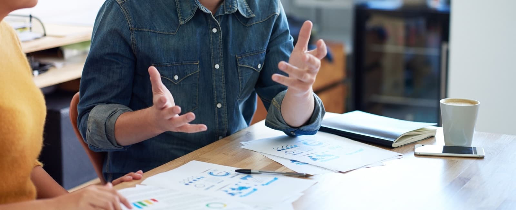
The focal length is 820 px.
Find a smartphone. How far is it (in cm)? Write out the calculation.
Pixel: (448, 151)
Edges: (414, 149), (483, 152)
Size in pixels = √((483 − 414)² + (152 − 149)²) = 69 px
Real size ≈ 13.5 cm
Distance = focal length × real size / size in pixels = 820 × 13.5 / 69 = 160.4 cm
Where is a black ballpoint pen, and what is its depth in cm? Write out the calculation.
Pixel: (271, 172)
Edges: (234, 170), (312, 175)
Size in pixels = √((312 − 234)² + (175 − 170)²) = 78 px
Real size ≈ 13.9 cm
Distance = focal length × real size / size in pixels = 820 × 13.9 / 78 = 146.1 cm
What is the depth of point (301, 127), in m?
1.668
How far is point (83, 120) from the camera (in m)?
1.630
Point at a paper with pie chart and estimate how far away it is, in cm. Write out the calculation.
Pixel: (228, 183)
Edges: (143, 180), (313, 183)
Size in pixels = √((313 − 143)² + (183 − 180)²) = 170 px
Real size ≈ 29.7 cm
Distance = focal length × real size / size in pixels = 820 × 29.7 / 170 = 143.3 cm
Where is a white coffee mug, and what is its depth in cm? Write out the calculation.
Pixel: (459, 120)
Edges: (458, 145), (460, 98)
Size in pixels = √((460 − 458)² + (145 − 98)²) = 47 px
Real size ≈ 9.2 cm
Distance = focal length × real size / size in pixels = 820 × 9.2 / 47 = 160.5 cm
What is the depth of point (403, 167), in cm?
151.3
